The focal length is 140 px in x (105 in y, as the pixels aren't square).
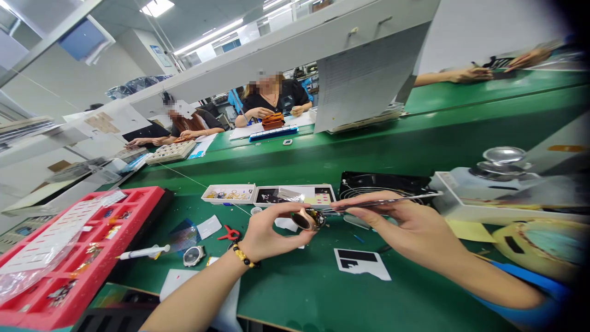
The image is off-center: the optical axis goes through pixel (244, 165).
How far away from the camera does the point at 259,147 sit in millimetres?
729

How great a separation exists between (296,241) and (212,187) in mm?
359

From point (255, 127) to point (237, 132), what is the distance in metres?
0.133

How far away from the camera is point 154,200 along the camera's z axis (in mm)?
449

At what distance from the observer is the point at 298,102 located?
3.308 feet

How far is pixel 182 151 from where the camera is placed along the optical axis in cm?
91.1

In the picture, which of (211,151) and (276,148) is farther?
(211,151)

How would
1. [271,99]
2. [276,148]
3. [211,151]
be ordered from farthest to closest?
1. [271,99]
2. [211,151]
3. [276,148]

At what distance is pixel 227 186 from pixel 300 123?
23.82 inches

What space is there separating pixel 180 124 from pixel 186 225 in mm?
1157

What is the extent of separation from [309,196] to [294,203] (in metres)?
0.181

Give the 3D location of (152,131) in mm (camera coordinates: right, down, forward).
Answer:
(-888, -436, 1387)

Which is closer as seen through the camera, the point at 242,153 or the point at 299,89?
the point at 242,153

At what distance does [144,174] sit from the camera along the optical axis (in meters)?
1.011

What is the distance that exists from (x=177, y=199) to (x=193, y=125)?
90.2 centimetres

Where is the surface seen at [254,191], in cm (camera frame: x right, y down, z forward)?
(2.9, 10.0, 42.1)

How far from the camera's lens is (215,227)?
0.402 meters

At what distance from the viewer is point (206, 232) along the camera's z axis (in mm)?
396

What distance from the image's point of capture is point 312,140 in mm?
634

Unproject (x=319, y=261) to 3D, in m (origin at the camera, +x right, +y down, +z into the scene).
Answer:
(0.141, 0.241, 0.271)

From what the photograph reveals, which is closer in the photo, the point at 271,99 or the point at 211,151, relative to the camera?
the point at 211,151

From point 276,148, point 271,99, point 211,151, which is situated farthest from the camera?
point 271,99

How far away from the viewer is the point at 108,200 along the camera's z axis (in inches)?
18.54
